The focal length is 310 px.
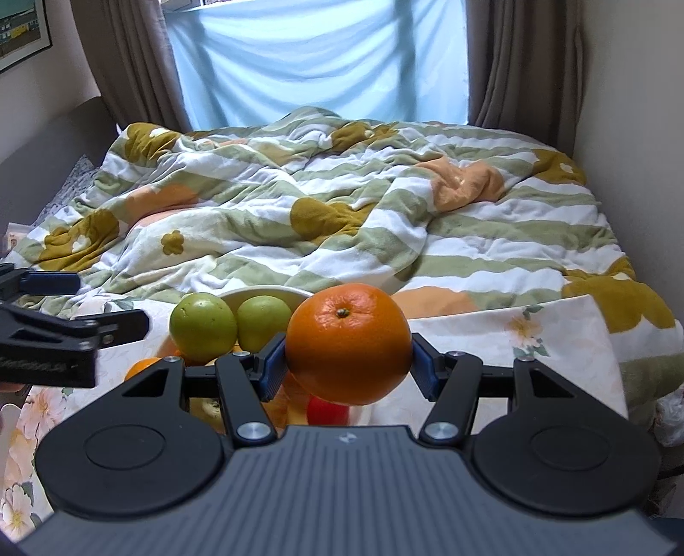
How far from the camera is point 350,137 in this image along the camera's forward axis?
0.959 m

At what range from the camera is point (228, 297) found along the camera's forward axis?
0.278 meters

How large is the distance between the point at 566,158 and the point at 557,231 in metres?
0.422

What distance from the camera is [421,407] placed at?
0.221 metres

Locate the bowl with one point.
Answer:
(272, 291)

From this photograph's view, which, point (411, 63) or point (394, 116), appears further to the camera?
point (394, 116)

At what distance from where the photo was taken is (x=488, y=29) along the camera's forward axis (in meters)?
0.815

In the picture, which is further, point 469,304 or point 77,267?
point 77,267

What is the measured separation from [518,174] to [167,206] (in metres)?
0.948

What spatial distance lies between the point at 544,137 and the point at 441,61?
515 mm

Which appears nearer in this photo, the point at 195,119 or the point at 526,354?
the point at 526,354

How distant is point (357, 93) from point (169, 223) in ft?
3.104

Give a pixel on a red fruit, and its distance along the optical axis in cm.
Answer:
[326, 410], 20.3 cm

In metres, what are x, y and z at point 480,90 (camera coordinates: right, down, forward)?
(0.514, -0.654, 1.009)

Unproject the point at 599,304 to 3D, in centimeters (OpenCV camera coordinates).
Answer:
(37.3, 6.1, 35.6)

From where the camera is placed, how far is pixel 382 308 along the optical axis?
4.72 inches

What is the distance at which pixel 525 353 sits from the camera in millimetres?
240

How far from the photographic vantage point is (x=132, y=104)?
110.1 cm

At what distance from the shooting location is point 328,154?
94.5 cm

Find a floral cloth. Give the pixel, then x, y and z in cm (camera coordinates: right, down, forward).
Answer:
(534, 342), at (16.9, 7.2, 24.5)
